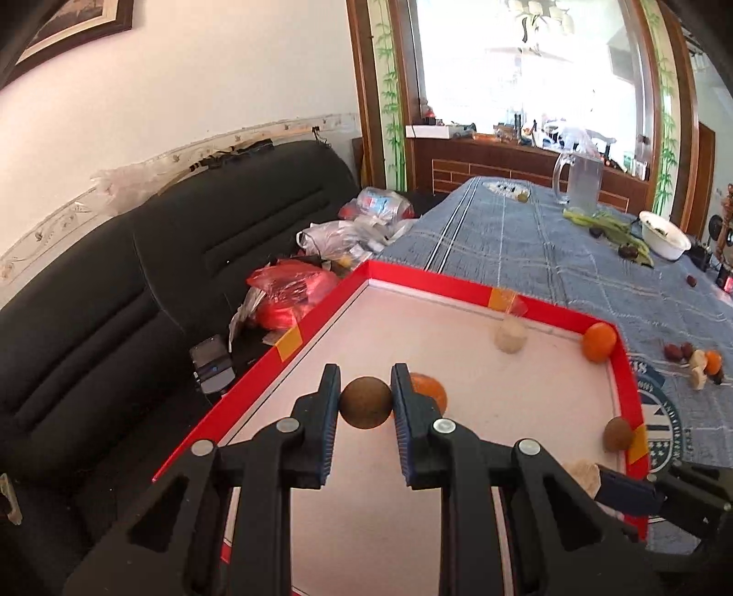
Comparing how far the red-rimmed box lid located at (321,317) and the brown round fruit located at (365,402) are from the camera, the farther is the red-rimmed box lid.
The distance from the camera to point (422,142) exceeds that to point (447,314) by 0.927 m.
The front-to-back separation from point (363,252) back to point (464,100) is 0.256 m.
Of point (479,309) and point (200,247), the camera is closer to point (479,309).
The distance from the camera to point (387,406) is 0.105 m.
Straight-line distance, the brown round fruit located at (365,402) to the red-rimmed box lid located at (321,317): 0.128 m.
